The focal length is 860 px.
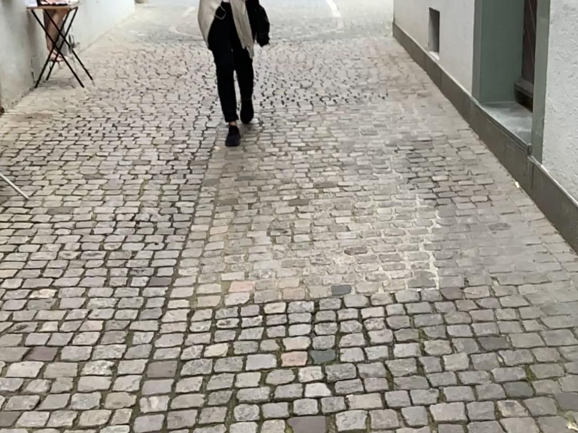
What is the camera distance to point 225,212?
4.42m

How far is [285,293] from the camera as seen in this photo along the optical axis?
11.2 ft

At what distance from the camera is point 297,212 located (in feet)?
14.4

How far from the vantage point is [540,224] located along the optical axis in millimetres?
3969

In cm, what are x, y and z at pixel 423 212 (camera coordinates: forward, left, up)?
(426, -67, 2)

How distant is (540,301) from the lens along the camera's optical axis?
317 cm

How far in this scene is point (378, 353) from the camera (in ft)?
9.39

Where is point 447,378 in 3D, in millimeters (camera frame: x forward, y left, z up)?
(2675, -499, -509)

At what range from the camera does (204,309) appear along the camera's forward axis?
331cm

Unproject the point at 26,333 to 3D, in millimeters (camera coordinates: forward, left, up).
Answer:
(3164, 935, -420)

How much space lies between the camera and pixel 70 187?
4.84 meters

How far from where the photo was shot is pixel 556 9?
3728 mm
